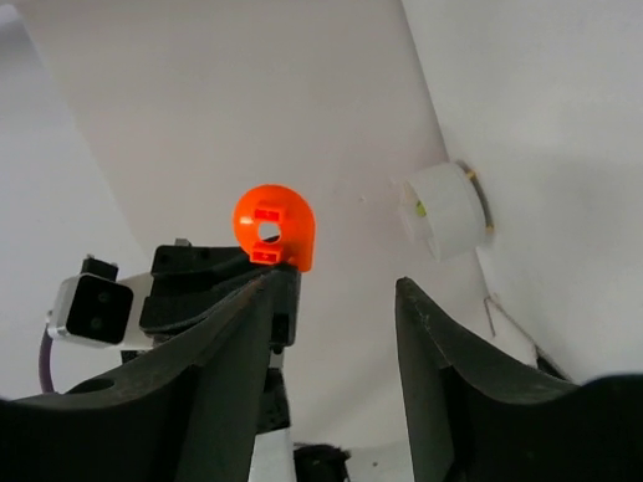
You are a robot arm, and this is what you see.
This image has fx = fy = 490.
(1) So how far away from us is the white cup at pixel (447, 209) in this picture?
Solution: The depth is 0.711 meters.
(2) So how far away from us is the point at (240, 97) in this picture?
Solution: The depth is 0.783 meters.
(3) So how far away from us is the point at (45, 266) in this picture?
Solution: The depth is 0.887 meters.
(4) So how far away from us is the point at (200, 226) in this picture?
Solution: The depth is 0.844 meters.
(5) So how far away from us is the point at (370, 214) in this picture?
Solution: The depth is 0.865 meters.
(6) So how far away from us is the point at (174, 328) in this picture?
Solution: The depth is 0.322 meters.
